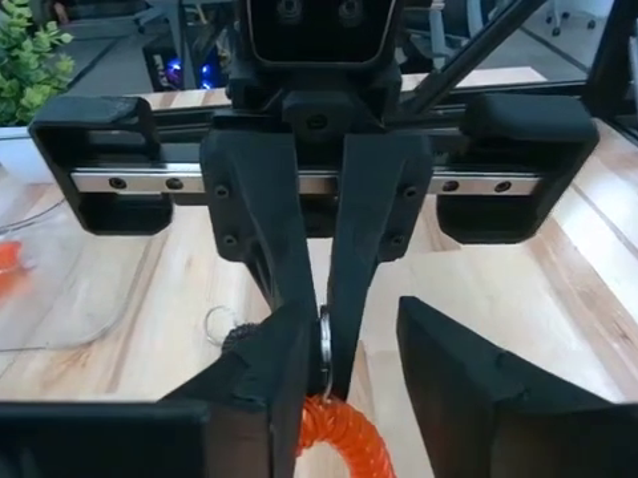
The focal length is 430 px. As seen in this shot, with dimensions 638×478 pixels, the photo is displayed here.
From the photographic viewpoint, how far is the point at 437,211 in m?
0.19

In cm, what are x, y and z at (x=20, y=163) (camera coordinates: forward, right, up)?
(43.6, -30.6, 7.7)

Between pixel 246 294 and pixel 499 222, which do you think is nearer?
pixel 499 222

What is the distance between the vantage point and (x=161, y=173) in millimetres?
152

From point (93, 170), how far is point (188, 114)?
0.41 meters

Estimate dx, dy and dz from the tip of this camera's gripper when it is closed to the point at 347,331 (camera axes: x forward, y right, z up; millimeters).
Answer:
(2, -2, -4)

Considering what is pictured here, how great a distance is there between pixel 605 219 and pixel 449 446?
36.1 centimetres

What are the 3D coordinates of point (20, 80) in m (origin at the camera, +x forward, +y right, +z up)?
(0.389, -0.273, 0.145)

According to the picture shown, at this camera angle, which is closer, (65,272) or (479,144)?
(479,144)

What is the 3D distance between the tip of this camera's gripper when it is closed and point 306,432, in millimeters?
30

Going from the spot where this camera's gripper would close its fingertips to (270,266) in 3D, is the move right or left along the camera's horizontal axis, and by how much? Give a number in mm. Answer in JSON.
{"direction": "left", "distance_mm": 23}

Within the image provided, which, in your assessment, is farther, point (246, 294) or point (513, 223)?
point (246, 294)

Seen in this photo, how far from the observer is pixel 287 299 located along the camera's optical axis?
11.6 centimetres

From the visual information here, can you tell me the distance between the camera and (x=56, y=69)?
0.41 meters

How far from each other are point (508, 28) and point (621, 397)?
1.200ft

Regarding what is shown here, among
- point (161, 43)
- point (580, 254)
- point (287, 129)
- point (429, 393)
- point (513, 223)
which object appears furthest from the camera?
point (161, 43)

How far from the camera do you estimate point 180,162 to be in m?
0.15

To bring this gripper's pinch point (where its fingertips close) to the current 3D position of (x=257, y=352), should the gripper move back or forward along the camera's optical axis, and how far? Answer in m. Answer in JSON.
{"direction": "back", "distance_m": 0.036}

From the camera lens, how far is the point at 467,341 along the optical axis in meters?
0.08

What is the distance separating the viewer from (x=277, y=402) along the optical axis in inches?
2.49

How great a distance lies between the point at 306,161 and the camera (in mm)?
155

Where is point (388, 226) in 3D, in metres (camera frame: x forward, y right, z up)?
(0.152, 0.025, 0.004)

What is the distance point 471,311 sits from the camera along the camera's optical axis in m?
0.29

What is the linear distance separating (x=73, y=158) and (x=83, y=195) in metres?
0.02

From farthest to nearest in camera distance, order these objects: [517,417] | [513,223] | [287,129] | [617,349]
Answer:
[617,349], [513,223], [287,129], [517,417]

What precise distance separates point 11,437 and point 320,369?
78 mm

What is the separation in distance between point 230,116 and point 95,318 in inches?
8.92
